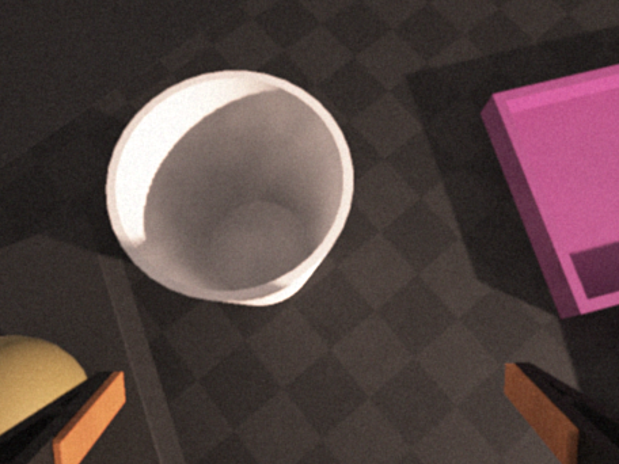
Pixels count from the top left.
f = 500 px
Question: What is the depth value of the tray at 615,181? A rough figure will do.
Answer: Around 0.26 m.

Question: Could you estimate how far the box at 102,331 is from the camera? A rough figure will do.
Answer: Around 0.21 m.

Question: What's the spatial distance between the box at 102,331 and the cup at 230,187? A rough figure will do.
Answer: Around 0.09 m.

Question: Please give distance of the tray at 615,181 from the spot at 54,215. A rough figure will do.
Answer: Around 0.30 m.

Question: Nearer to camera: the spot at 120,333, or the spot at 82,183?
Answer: The spot at 120,333.

